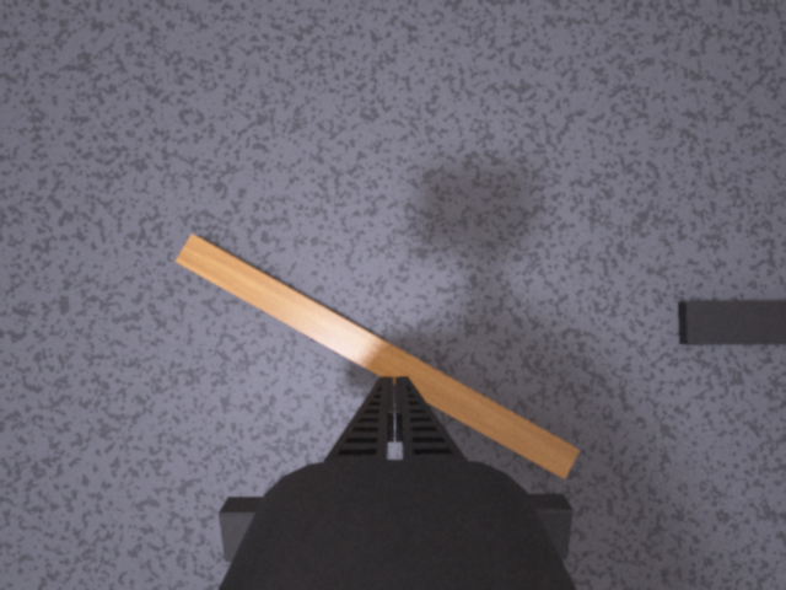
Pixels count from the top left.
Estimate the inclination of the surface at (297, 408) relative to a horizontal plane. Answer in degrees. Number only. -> 0
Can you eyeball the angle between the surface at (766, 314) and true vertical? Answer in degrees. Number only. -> 90
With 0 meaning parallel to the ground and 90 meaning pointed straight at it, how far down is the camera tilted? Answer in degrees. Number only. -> 88
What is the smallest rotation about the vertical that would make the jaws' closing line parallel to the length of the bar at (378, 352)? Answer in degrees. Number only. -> 30
